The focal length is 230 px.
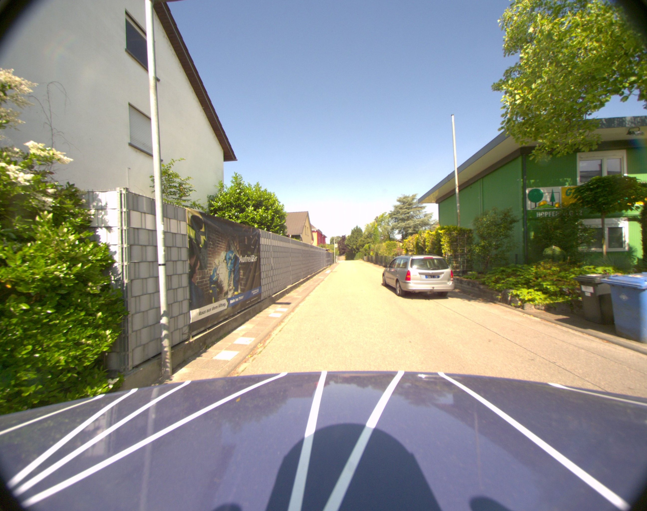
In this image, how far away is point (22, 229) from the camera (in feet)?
6.67

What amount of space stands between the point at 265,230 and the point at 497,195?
38.7ft

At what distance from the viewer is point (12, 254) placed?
6.43 feet

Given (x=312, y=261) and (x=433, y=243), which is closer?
(x=433, y=243)

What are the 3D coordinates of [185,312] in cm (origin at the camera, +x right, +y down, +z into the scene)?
(-214, 83, 349)

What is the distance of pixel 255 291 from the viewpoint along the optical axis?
600cm

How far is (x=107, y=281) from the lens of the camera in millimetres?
2454

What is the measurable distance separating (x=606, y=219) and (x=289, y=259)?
39.7 feet

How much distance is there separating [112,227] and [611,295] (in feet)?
24.5

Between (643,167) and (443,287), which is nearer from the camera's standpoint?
(443,287)

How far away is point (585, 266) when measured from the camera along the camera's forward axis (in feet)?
27.2

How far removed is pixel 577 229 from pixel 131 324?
13.3 meters

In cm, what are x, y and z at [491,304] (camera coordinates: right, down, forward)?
(531, 148, 725)

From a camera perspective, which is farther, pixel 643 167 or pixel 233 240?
pixel 643 167

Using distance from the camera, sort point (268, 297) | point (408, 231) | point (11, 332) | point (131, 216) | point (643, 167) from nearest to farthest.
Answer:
point (11, 332)
point (131, 216)
point (268, 297)
point (643, 167)
point (408, 231)

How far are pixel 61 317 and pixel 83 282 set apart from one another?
383 mm

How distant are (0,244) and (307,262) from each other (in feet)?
39.6

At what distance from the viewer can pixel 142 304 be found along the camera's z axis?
9.15ft

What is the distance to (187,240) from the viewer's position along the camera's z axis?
141 inches

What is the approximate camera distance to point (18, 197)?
1.85m

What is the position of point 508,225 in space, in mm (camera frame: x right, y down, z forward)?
(7396, -1323, 9136)

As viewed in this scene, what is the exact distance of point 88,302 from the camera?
2.16 m

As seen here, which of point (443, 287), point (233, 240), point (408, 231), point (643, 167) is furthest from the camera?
point (408, 231)
